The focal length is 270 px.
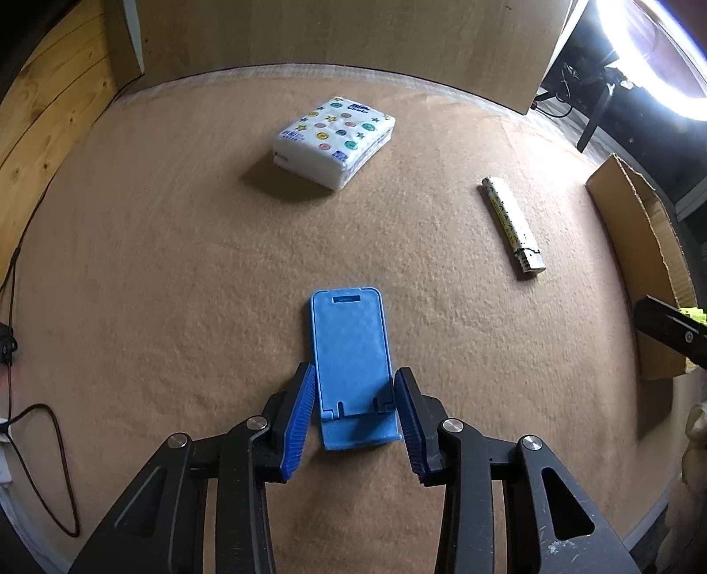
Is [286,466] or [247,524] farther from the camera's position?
[286,466]

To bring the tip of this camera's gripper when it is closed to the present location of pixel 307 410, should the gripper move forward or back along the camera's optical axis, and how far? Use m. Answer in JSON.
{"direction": "back", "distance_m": 0.027}

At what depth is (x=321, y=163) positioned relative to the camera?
154 mm

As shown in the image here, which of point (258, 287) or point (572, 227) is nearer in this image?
point (258, 287)

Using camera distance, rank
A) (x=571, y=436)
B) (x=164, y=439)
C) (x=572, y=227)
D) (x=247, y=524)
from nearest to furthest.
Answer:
1. (x=247, y=524)
2. (x=164, y=439)
3. (x=571, y=436)
4. (x=572, y=227)

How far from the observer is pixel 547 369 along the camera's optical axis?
15.0 centimetres

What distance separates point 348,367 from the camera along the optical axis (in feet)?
0.424

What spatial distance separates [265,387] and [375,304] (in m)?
0.071

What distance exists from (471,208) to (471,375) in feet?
0.393

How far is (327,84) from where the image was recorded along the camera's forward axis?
0.225 metres

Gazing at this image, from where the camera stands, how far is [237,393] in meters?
0.128

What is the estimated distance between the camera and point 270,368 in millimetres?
134

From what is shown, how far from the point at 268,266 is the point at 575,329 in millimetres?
227

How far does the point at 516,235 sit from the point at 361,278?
119 mm

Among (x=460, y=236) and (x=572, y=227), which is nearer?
(x=460, y=236)

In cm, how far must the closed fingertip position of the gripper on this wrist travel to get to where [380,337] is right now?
2.2

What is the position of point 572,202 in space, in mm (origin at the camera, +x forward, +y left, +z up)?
(214, -238, 107)

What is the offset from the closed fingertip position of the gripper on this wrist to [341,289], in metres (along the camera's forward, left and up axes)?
(0.015, 0.006, 0.041)

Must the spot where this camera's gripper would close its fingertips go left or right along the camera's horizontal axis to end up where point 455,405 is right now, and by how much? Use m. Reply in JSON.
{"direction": "right", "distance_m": 0.057}

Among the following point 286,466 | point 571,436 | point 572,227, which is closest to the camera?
point 286,466

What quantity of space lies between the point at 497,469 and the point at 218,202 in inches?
8.10

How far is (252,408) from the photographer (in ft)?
0.413

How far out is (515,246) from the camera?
17.0 centimetres

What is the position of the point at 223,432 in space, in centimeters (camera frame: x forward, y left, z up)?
(12.0, 6.7, -6.9)

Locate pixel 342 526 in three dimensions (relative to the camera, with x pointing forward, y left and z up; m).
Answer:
(0.109, 0.006, -0.120)

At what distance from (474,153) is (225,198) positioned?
214 millimetres

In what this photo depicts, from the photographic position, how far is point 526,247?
0.166 m
